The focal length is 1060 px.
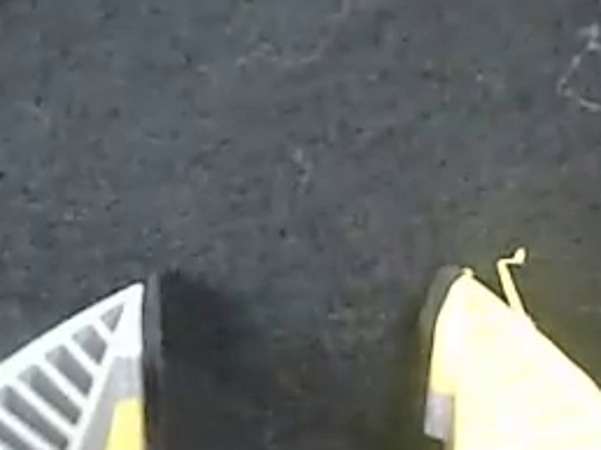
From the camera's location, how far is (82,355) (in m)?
0.106

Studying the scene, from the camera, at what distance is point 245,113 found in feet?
0.376

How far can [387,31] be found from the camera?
0.366 ft

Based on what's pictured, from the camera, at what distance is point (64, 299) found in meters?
0.121

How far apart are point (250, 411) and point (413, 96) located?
4.2 centimetres

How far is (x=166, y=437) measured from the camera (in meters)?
0.127

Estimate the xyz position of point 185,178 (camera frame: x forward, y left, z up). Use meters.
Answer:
(0.117, 0.013, 0.005)

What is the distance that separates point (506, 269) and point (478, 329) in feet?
0.041

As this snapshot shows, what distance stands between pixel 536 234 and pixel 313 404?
0.032 meters

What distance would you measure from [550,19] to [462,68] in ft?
0.033

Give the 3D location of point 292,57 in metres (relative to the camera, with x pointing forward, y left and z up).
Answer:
(0.113, 0.001, 0.018)

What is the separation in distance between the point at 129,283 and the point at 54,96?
2.3 centimetres

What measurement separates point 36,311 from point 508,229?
54 millimetres

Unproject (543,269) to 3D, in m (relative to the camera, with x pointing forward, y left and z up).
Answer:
(0.120, -0.027, -0.005)

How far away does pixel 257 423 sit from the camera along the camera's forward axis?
0.127 metres

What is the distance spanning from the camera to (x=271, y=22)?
11.1cm

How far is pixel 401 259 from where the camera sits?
0.393 feet

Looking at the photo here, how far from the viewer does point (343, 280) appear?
121 mm
